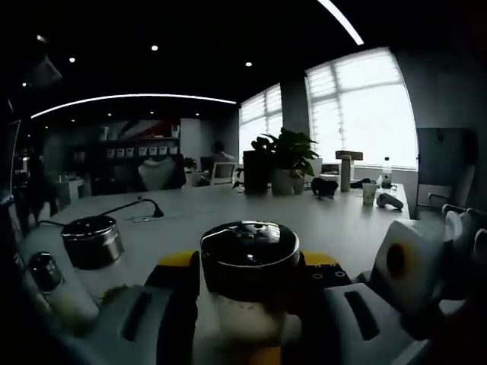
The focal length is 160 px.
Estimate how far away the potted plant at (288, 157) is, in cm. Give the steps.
Real size ≈ 31.2 cm
Opposite edges: (279, 135), (302, 187)
Size in pixels = √((302 - 279)² + (187 - 135)²) = 57 px
Depth = focal length × real size / size in pixels = 160 × 31.2 / 57 = 87.6 cm
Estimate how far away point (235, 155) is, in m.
4.511
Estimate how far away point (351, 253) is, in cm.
23.3
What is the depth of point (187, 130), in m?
4.775
